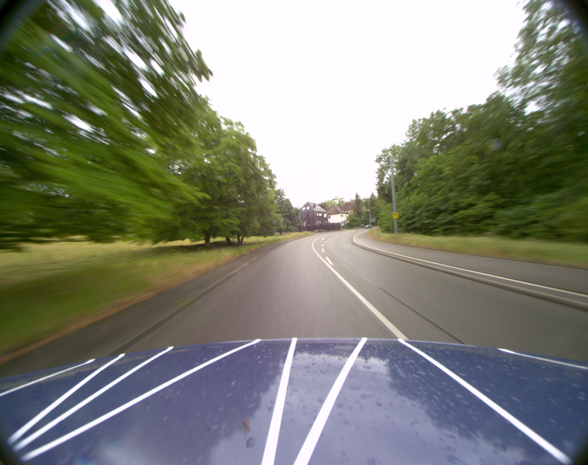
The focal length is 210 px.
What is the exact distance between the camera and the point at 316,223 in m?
77.2

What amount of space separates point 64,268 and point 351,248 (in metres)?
19.2

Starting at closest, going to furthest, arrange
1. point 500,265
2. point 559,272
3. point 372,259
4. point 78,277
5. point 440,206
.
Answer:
point 559,272, point 78,277, point 500,265, point 372,259, point 440,206

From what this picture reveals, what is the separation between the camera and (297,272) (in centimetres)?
871

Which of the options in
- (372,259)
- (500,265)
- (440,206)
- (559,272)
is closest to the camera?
(559,272)

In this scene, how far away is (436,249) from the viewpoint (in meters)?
12.4

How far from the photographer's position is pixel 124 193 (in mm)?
3530

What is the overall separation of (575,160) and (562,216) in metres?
6.49

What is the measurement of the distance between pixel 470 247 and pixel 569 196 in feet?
18.7

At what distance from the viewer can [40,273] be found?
943 cm

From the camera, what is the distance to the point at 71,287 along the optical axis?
612cm

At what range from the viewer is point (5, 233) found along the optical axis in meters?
6.22

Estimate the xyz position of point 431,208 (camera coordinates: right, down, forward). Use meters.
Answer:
(12.26, -2.41, 18.62)

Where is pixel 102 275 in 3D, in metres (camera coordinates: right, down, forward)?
(-6.54, 1.38, 6.99)

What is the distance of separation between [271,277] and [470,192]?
18480mm

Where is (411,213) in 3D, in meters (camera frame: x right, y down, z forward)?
(12.07, -2.19, 21.39)

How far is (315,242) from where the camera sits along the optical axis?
28.3 m

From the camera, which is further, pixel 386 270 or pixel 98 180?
pixel 386 270

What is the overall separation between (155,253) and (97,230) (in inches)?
446

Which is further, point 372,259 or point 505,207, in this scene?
point 505,207

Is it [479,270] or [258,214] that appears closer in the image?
[479,270]

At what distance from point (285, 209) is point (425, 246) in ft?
142

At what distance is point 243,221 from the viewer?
17.2 metres
